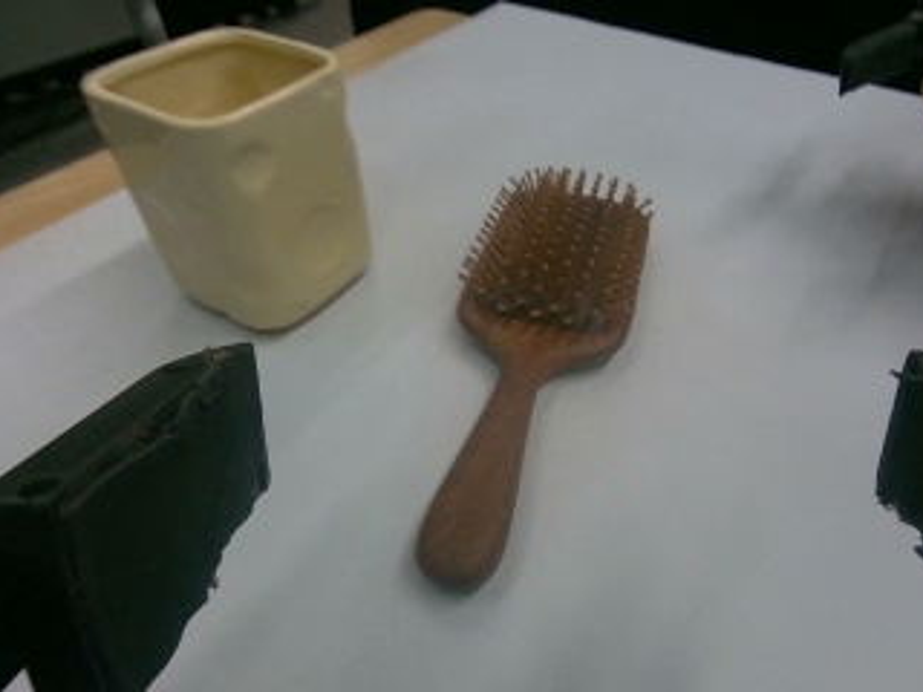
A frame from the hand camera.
Were the cup at pixel (243, 226) and the brush handle at pixel (468, 520) placed side by side, the wider one would be the cup.
Vertical direction in the photo, the brush handle at pixel (468, 520) to the cup at pixel (243, 226): up.
To place the cup at pixel (243, 226) at the brush handle at pixel (468, 520), the robot would have to move it horizontally to the right in the image.
